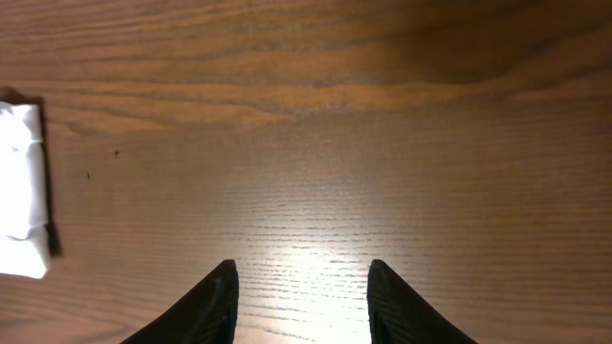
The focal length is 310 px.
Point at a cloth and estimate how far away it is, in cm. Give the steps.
Position in the image: (24, 216)
Endpoints: (24, 105), (24, 275)
Size in pixels = 275 − 105 = 170 px
Actual size ≈ 15.7 cm
Distance = focal length × actual size / size in pixels = 310 × 15.7 / 170 = 28.6 cm
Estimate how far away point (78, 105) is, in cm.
26.8
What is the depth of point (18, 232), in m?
0.277
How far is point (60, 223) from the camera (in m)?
0.289
